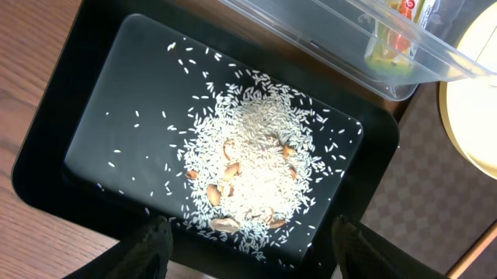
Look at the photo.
Operator: Is the black tray located at [60, 198] less than 27 centimeters from the gripper's fingertips? (Y/N)
Robot: Y
